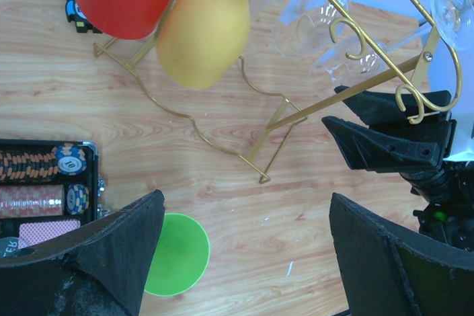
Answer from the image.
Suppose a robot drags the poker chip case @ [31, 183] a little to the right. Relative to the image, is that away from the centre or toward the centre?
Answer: toward the centre
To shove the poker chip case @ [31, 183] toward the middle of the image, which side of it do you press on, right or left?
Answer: left
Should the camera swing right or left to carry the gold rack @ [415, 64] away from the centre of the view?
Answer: left
